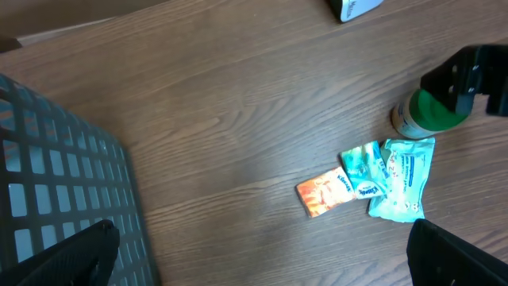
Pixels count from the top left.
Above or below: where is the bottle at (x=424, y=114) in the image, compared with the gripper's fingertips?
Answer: above
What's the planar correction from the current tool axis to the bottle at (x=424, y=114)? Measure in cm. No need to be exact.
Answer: right 22 cm and down 4 cm
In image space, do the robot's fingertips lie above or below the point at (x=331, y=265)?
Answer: above
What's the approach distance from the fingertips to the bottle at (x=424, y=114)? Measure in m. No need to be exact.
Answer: 0.24 m
